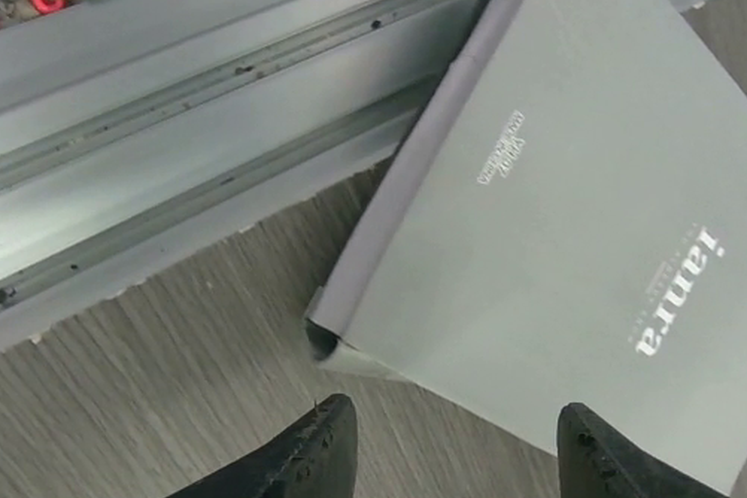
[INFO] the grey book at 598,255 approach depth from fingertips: 0.092 m.
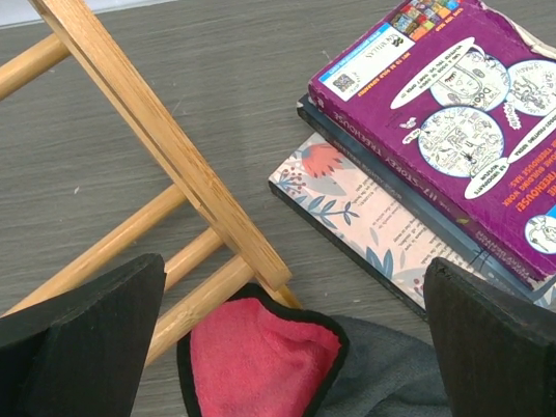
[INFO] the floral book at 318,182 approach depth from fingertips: 0.143 m.
